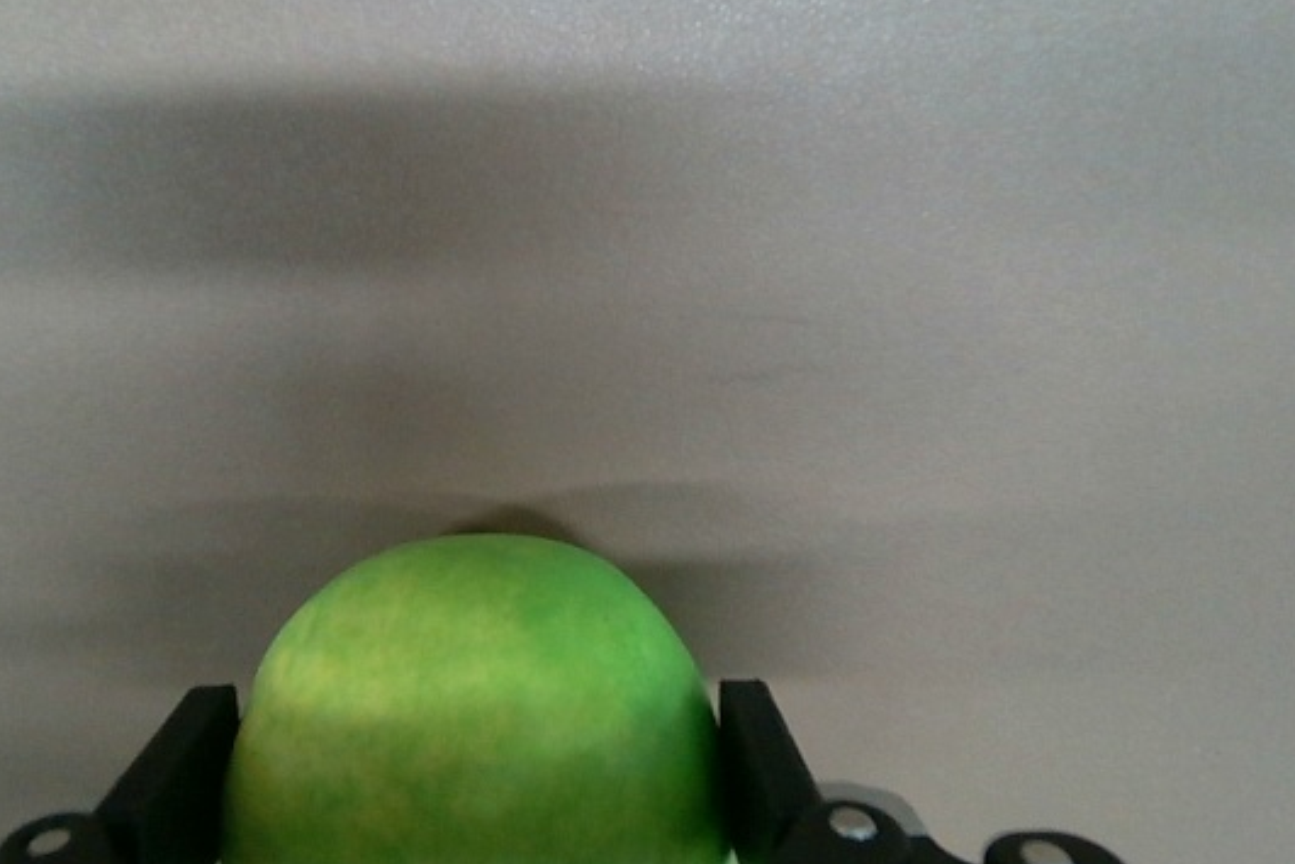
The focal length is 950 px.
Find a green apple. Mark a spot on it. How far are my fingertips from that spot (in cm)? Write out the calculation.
Where the fingertips would meet: at (479, 711), depth ≈ 16.4 cm
Green apple: at (473, 765), depth ≈ 12.1 cm
Forward = object depth − fingertip depth = 12.1 − 16.4 = -4.3 cm
Right of the fingertips ≈ 0.2 cm
Down from the fingertips ≈ -0.9 cm
Total distance = √(forward² + right² + down²) = √((-4.3)² + 0.2² + (-0.9)²) = 4.4 cm
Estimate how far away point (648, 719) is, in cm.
13.1
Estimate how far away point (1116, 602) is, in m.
0.18
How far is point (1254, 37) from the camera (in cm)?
15.1
